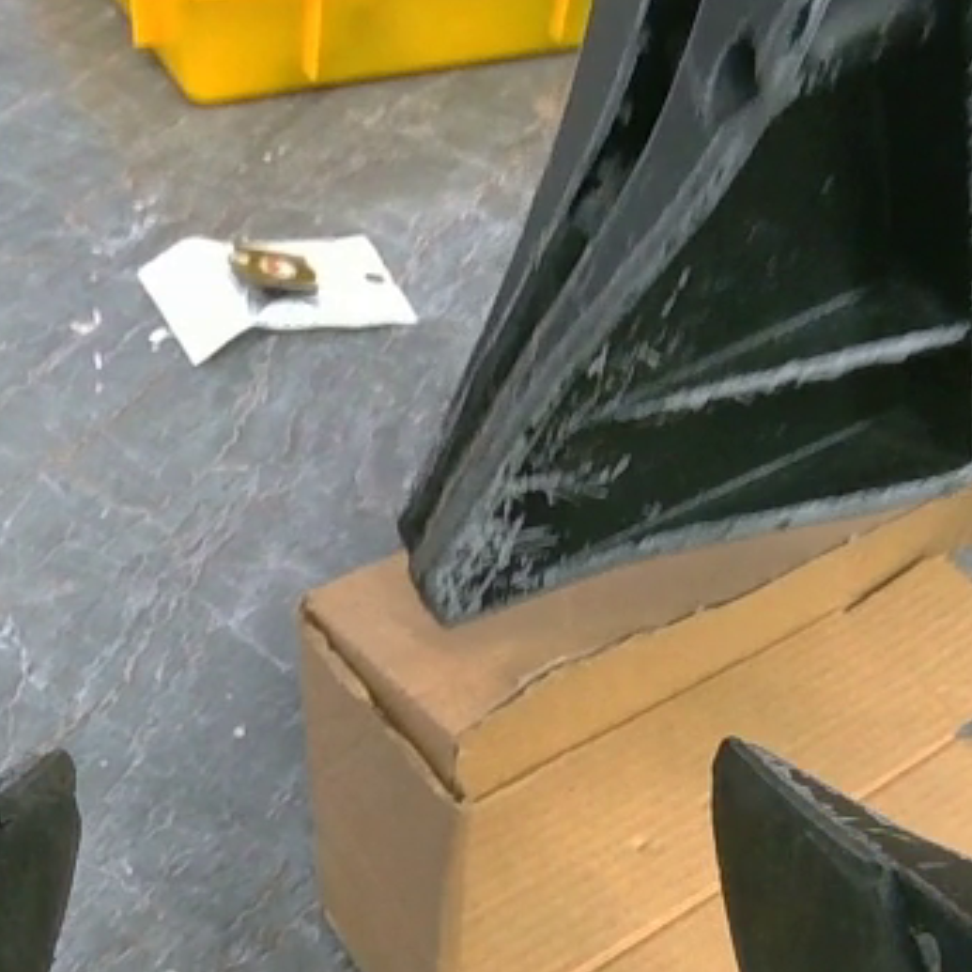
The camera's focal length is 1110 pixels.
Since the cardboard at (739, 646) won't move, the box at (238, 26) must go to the right in the image to meet it.
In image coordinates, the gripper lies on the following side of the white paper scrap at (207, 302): right.
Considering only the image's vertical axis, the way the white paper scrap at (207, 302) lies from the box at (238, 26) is down.
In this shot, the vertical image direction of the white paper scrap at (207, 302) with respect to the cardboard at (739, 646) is up.
